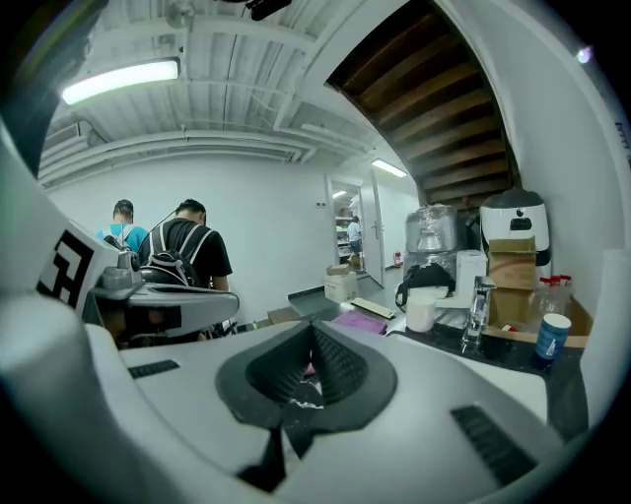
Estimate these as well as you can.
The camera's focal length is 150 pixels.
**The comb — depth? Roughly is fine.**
Comb not visible

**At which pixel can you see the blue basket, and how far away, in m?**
Not found

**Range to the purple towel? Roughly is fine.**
Approximately 0.5 m

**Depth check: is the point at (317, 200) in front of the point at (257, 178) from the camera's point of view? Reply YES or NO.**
NO

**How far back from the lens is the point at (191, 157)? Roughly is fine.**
Approximately 1.5 m

